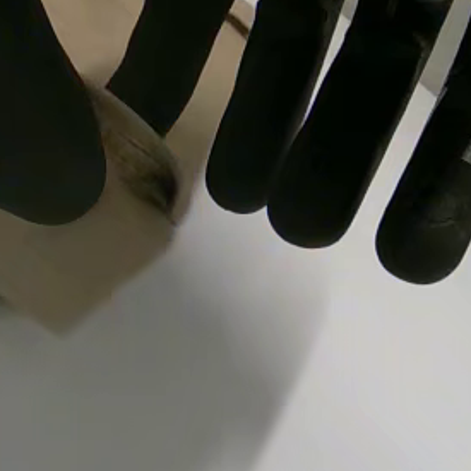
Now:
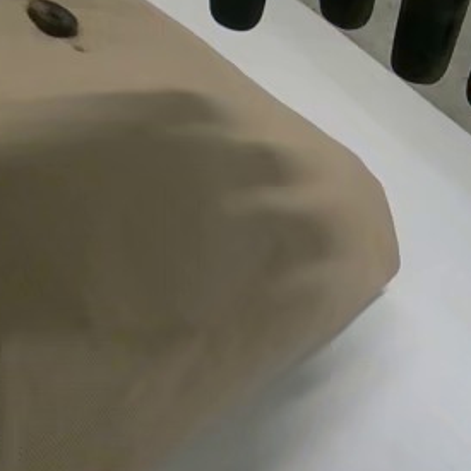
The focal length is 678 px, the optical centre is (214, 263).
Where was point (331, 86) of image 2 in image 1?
out of view
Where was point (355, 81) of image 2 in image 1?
out of view
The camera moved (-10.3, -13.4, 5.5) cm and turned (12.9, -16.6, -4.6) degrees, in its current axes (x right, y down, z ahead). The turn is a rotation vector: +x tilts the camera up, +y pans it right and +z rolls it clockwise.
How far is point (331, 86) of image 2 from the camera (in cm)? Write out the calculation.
In image 1: out of view, so can't triangulate
Depth by eye ≈ 52.6 cm
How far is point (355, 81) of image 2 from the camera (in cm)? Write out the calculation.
In image 1: out of view, so can't triangulate
Depth by eye ≈ 57.7 cm
